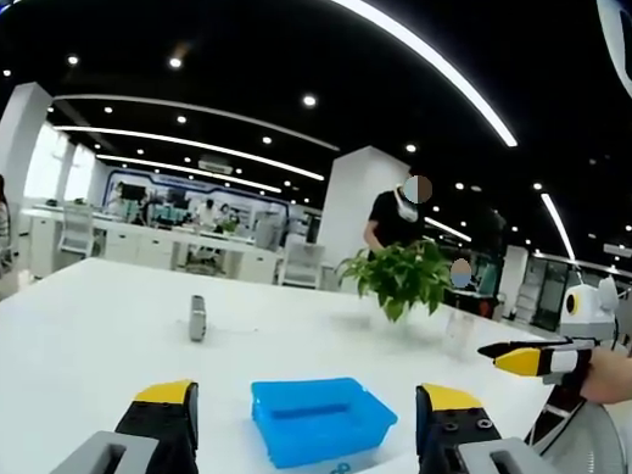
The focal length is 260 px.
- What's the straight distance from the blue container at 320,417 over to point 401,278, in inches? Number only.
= 19
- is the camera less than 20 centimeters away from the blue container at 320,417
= Nope
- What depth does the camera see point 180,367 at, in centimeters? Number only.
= 35
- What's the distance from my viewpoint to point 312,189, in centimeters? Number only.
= 533
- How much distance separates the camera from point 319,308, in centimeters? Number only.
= 97
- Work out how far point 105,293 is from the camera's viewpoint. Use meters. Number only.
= 0.52
